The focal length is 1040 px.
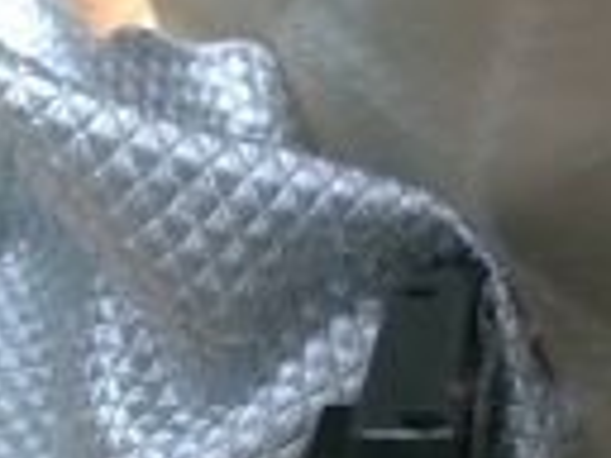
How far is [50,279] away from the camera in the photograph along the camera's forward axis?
0.418 feet

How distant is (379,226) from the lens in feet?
0.359

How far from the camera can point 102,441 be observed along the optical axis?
0.114 metres

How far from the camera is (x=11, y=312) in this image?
130 mm

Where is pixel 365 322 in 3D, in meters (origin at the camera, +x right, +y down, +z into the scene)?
(0.007, 0.010, 0.114)

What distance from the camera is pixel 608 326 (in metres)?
0.094

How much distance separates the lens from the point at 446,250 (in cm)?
11.2

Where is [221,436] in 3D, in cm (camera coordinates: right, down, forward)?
(-0.8, 2.2, 11.1)

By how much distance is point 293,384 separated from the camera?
0.114 metres

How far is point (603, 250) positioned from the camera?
8.9cm

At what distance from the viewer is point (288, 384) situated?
11.4 centimetres

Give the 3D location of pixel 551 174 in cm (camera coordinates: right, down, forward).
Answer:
(2.2, -0.5, 9.0)
